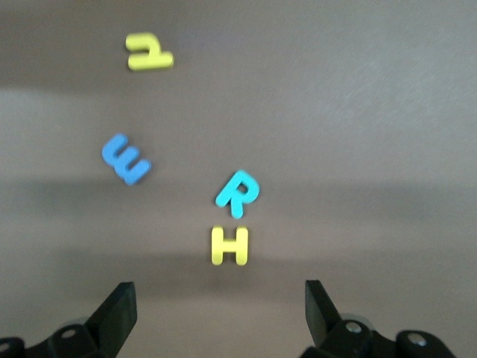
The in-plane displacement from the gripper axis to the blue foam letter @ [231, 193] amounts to 4 mm right and 41 mm up.
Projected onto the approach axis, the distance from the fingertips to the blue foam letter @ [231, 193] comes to 75 mm.
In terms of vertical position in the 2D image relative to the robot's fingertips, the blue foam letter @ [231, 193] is further up.
